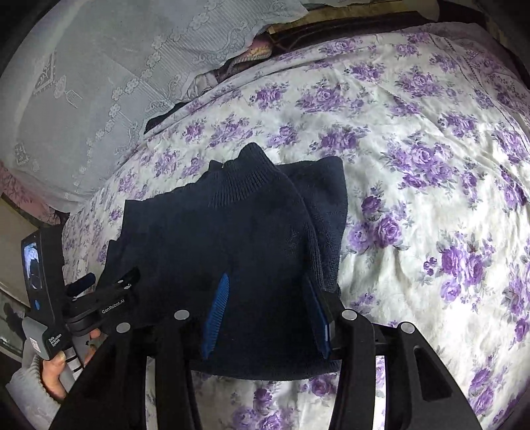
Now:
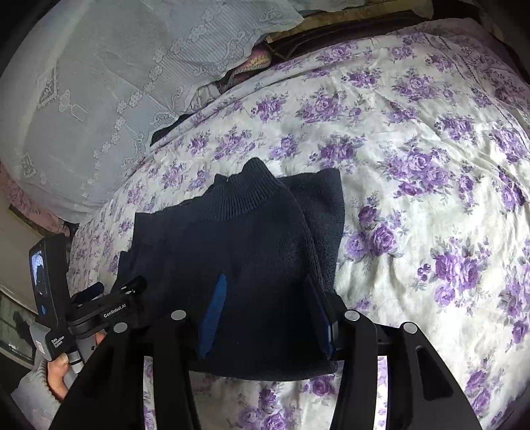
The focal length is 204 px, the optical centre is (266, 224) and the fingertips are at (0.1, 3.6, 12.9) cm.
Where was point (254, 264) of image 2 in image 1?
[252, 256]
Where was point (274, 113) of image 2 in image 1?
[274, 102]
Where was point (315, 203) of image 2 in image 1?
[316, 192]
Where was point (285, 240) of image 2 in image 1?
[285, 230]
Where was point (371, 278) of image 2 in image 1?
[375, 271]
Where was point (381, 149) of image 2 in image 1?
[384, 140]
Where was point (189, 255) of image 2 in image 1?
[180, 243]
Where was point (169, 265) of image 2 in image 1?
[162, 255]
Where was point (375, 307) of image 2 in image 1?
[380, 302]
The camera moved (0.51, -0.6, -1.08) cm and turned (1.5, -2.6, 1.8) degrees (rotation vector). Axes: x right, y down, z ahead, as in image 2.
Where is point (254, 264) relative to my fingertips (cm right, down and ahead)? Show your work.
Match in image 1: (252, 256)
Lens distortion: small
Corrected for the turn = (252, 256) rotated by (-1.5, 2.6, -1.8) degrees = (262, 262)
Shift in x = 262 - 254 = 8 px, too small to triangulate
Depth by eye ~ 15.3 cm
Right of the camera = (x - centre x) * depth / focal length = (254 - 266) * 15.3 / 204 = -0.9 cm
Down from the camera = (y - centre y) * depth / focal length = (264 - 224) * 15.3 / 204 = 3.0 cm
Offset = (right, down, depth) - fingertips = (-0.9, 3.0, 15.3) - (0.1, 3.6, 12.9) = (-1.0, -0.6, 2.4) cm
Between the fingers? no
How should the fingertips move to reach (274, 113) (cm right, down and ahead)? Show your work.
Match in image 1: (274, 102)
Lens distortion: too large to triangulate
Depth by eye ~ 28.7 cm
Right of the camera ~ 1.2 cm
Down from the camera ~ -17.5 cm
Offset = (right, down, depth) - fingertips = (1.2, -17.5, 28.7) - (0.1, 3.6, 12.9) = (1.1, -21.1, 15.8) cm
Between the fingers? no
